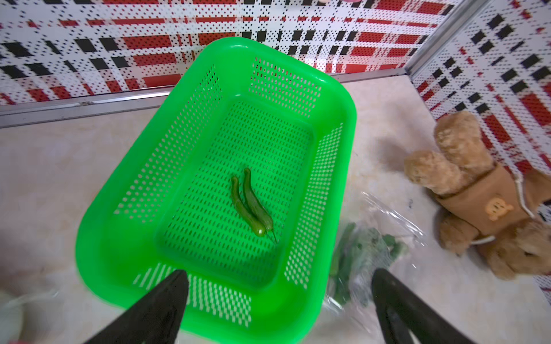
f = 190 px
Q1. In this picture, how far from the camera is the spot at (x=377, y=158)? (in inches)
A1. It's about 16.5 in away.

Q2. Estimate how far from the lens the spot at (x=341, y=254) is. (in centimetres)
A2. Maybe 30.2 cm.

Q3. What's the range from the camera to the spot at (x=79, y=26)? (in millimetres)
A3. Depth: 276 mm.

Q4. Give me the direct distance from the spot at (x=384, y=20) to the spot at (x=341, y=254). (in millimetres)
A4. I'd say 475 mm.

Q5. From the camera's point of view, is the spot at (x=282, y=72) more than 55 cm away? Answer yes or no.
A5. No

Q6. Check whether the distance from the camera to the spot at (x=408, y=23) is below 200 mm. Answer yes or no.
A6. No

